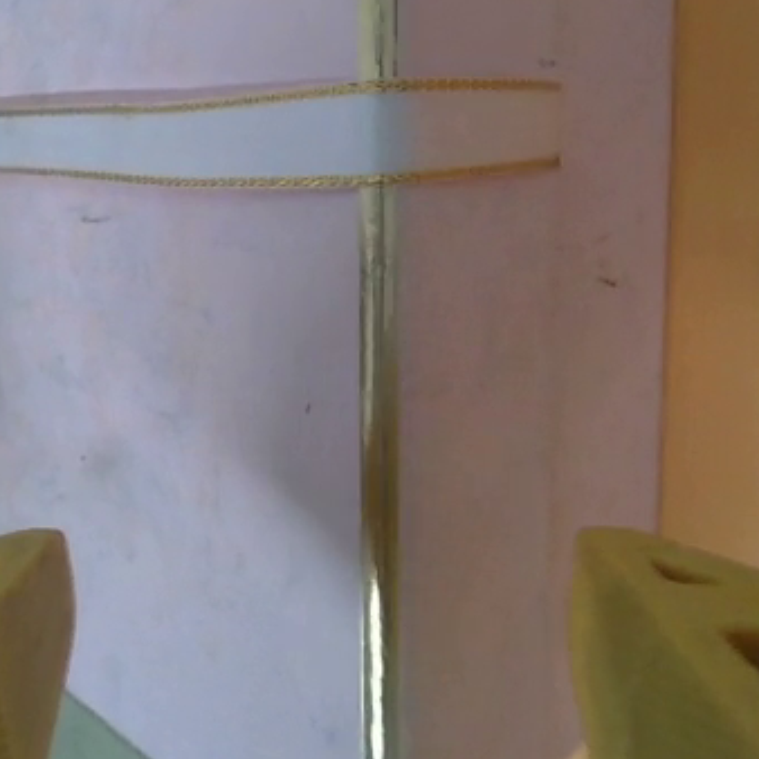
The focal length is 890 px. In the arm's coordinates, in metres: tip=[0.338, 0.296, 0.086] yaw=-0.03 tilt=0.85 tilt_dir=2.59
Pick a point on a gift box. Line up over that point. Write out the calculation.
Gift box: pixel (165, 279)
Spot straight below the gripper: (322, 569)
Offset right in the picture ≈ -0.028 m
Offset up in the picture ≈ 0.028 m
Picture right, in the arm's axes = (cos(yaw), sin(yaw)) = (cos(-0.03), sin(-0.03)) = (1.000, -0.030)
Picture up, in the arm's axes = (-sin(yaw), cos(yaw)) = (0.030, 1.000)
Move = offset right × picture right + offset up × picture up = -0.028 × (1.000, -0.030) + 0.028 × (0.030, 1.000) = (-0.027, 0.029) m
Goal = tip + move = (0.338, 0.296) + (-0.027, 0.029) = (0.311, 0.325) m
Distance to move = √((-0.027)² + 0.029²) = 0.040 m
Already lined up (within 0.02 m)? 0.040 ≥ 0.02, so no
